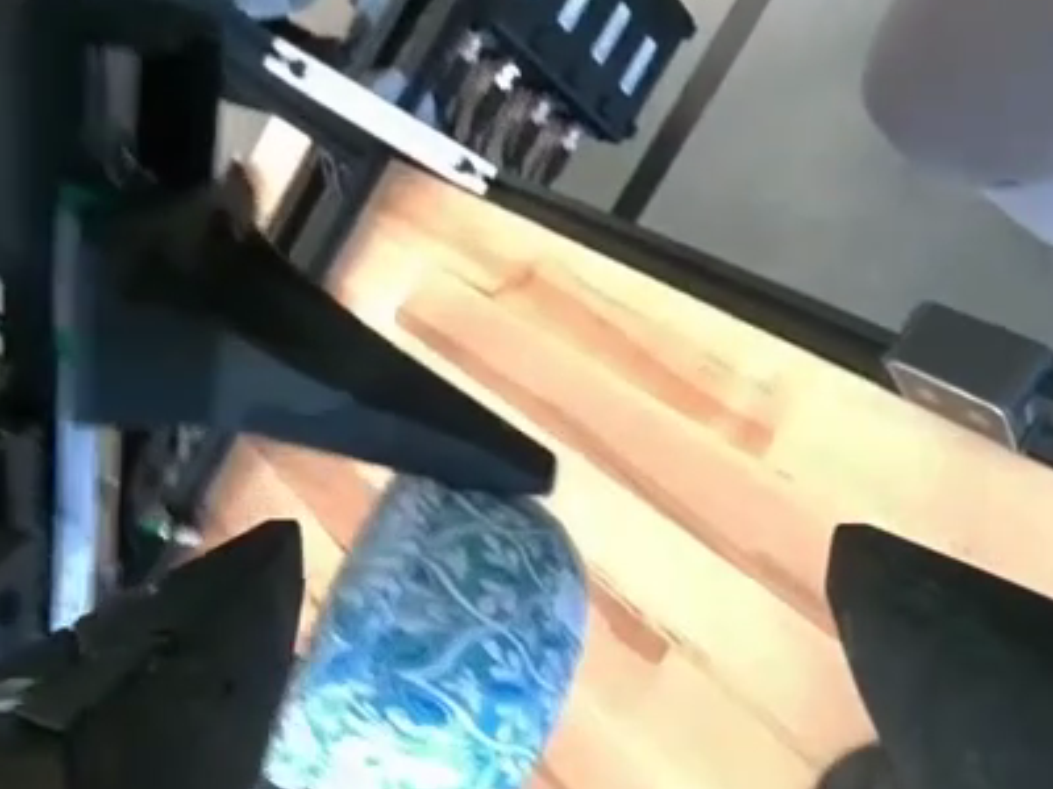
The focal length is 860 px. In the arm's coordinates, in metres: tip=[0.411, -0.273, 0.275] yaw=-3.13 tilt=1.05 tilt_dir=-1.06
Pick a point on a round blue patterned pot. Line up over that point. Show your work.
Round blue patterned pot: pixel (438, 669)
Going straight down, the gripper lands at: (1042, 777)
Gap right in the picture ≈ -0.027 m
Gap up in the picture ≈ -0.008 m (measured parallel to the ground, though from here the point appears above the landing spot)
Picture right, in the arm's axes = (cos(yaw), sin(yaw)) = (cos(-3.13), sin(-3.13)) = (-1.000, -0.012)
Picture up, in the arm's axes = (-sin(yaw), cos(yaw)) = (0.012, -1.000)
Move = gap right · picture right + gap up · picture up = -0.027 · (-1.000, -0.012) + (-0.008) · (0.012, -1.000) = (0.027, 0.008) m
New position = tip + move = (0.411, -0.273) + (0.027, 0.008) = (0.438, -0.265) m
Length of the move = √(0.027² + 0.008²) = 0.028 m
Lined up before the move (within 0.02 m)? 0.028 ≥ 0.02, so no
